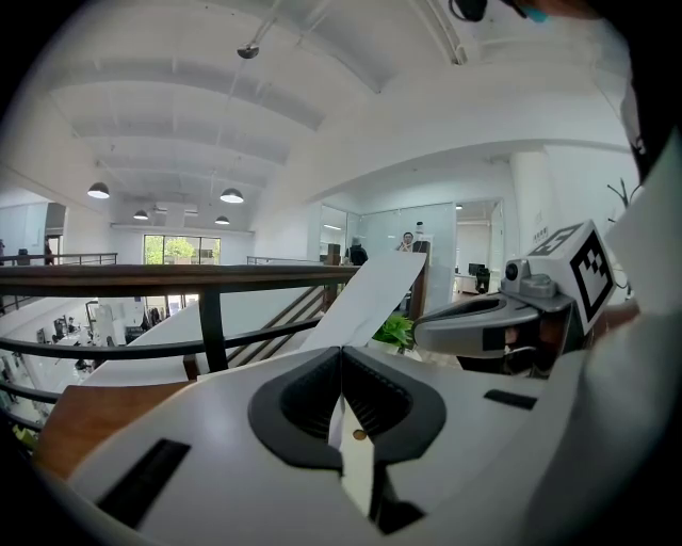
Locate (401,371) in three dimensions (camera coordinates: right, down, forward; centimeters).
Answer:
(3.1, 5.1, 7.1)

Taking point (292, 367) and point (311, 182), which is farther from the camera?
point (311, 182)

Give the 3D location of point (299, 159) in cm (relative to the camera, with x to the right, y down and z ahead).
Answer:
(-91.5, -251.5, 313.6)

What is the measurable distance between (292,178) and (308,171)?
2.247ft

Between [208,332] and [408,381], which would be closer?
[408,381]

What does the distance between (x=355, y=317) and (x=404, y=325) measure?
1.143ft

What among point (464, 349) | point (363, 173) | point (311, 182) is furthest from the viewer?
point (311, 182)

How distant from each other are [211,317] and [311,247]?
3.16 m

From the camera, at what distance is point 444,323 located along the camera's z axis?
111mm

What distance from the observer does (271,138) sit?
8.964 ft

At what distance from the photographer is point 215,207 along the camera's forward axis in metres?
4.27

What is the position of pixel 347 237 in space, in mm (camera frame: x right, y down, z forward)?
(200, -938, 4389)

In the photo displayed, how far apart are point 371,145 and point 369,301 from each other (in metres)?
2.39

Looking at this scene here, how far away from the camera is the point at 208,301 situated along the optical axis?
354mm

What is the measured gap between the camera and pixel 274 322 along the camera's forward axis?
1929 mm

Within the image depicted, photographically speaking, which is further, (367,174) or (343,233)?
(343,233)

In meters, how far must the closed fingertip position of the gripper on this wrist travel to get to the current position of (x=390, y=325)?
0.35

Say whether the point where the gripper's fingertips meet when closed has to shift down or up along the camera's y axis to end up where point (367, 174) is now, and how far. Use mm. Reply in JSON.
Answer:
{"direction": "up", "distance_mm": 1329}

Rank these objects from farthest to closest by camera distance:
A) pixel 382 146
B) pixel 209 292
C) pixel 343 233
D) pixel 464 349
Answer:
pixel 343 233 → pixel 382 146 → pixel 209 292 → pixel 464 349

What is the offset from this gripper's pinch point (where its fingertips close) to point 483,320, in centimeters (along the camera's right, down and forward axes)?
(9.6, -1.7, -1.8)

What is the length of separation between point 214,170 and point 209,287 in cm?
479.7

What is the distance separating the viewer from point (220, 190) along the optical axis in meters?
3.85

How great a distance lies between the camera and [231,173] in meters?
3.46

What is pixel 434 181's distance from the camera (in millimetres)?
2709

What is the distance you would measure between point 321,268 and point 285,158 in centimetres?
435.3

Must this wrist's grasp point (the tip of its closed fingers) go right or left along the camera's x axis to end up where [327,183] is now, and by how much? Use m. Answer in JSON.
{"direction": "left", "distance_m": 0.226}

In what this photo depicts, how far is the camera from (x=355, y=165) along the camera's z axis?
2.03 meters
